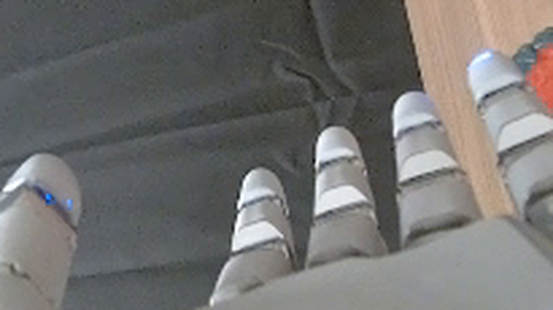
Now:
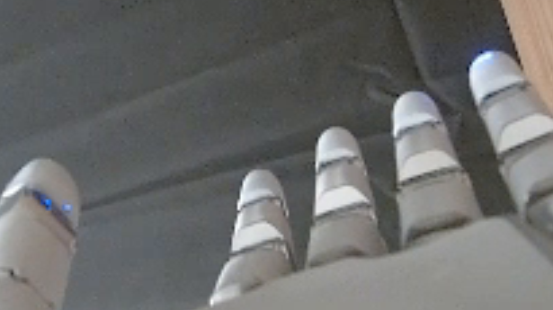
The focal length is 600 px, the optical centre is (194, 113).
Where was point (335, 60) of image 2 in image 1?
[246, 37]
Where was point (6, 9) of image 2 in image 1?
out of view
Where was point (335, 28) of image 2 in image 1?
[248, 5]
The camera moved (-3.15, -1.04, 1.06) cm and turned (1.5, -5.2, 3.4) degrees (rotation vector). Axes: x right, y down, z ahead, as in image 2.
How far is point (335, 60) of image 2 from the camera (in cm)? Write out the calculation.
In image 1: (246, 37)
Lens distortion: small, but non-square pixels can throw off triangulation
Depth ≈ 52.1 cm
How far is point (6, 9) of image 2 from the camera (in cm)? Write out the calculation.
In image 1: out of view, so can't triangulate
Depth ≈ 66.1 cm
